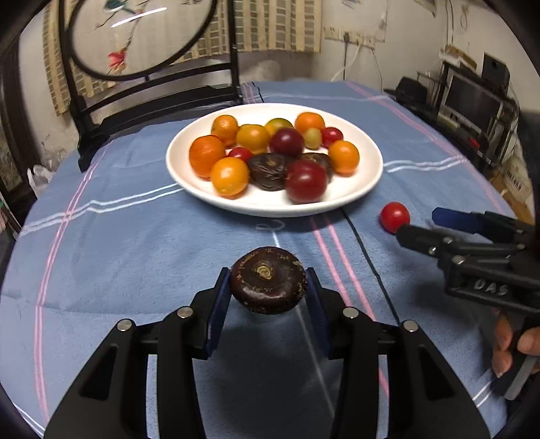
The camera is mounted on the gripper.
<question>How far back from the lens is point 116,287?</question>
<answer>14.1 centimetres</answer>
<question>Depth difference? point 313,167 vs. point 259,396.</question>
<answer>7.3 centimetres</answer>
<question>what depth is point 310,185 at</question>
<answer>16.6 centimetres</answer>
